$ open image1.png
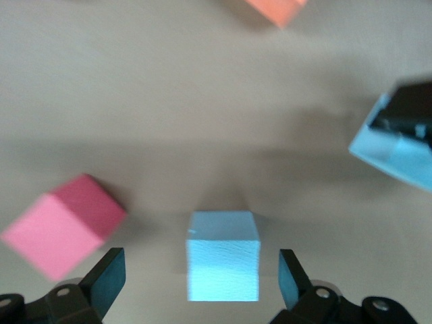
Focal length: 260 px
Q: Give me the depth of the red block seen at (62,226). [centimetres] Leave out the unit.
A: 21.2
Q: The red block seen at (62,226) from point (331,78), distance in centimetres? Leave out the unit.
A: 26.6
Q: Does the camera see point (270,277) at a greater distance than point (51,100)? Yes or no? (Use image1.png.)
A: Yes.
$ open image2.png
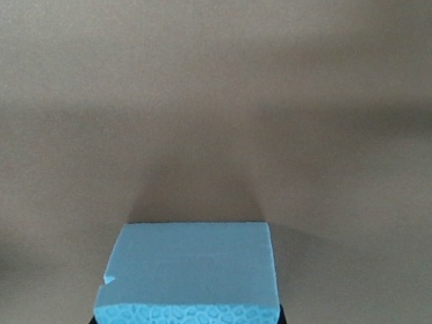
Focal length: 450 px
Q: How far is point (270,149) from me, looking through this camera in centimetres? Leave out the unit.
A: 17.5
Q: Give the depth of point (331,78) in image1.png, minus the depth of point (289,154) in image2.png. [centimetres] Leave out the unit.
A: 6.3
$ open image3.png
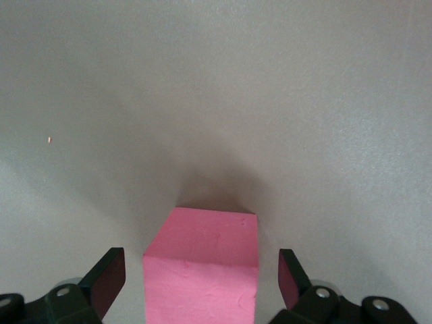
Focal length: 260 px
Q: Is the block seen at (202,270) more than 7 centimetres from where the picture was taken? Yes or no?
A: Yes.
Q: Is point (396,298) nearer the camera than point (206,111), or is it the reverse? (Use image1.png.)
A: point (206,111)
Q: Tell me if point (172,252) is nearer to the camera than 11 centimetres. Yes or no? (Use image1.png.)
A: No.
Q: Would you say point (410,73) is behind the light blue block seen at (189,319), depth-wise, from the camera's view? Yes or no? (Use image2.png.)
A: Yes.
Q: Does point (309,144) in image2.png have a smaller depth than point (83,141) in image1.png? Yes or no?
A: Yes.
